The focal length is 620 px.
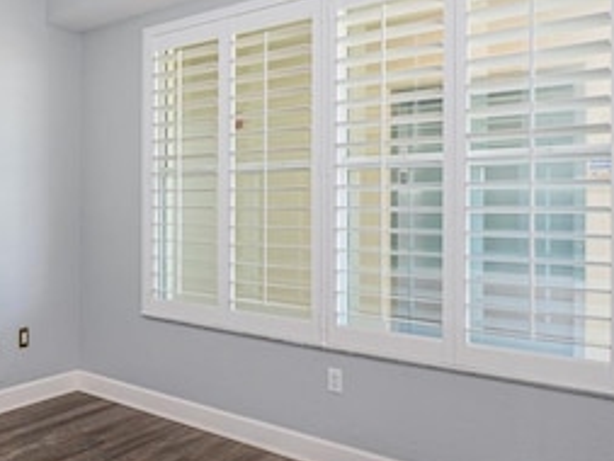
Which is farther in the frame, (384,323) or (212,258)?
(212,258)

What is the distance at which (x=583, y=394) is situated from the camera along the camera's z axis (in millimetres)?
2575

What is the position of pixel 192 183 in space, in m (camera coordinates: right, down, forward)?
(-0.68, -0.27, 3.50)

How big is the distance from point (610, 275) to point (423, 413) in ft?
2.95

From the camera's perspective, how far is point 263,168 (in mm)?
3228

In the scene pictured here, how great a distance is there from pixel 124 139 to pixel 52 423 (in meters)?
1.74

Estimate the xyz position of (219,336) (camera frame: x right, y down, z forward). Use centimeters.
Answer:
(-51, 57, 340)

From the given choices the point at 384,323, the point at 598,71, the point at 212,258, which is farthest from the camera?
the point at 212,258

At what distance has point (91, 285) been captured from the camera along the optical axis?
387 cm

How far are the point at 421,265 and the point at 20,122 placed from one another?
7.84 ft

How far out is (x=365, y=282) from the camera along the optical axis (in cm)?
298

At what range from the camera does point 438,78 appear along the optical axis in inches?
108

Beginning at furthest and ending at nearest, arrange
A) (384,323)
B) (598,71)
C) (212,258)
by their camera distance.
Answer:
(212,258) → (384,323) → (598,71)

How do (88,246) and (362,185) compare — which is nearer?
(362,185)

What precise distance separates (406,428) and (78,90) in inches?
109

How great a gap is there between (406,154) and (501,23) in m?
0.60

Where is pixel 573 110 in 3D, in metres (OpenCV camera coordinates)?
(0.89, -0.43, 2.53)

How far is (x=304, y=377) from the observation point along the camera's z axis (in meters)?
3.14

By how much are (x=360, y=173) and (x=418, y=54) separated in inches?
22.0

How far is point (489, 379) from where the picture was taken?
272 centimetres

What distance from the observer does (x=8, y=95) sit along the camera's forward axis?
11.0 ft

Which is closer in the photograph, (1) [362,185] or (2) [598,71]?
(2) [598,71]

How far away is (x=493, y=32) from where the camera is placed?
264 centimetres
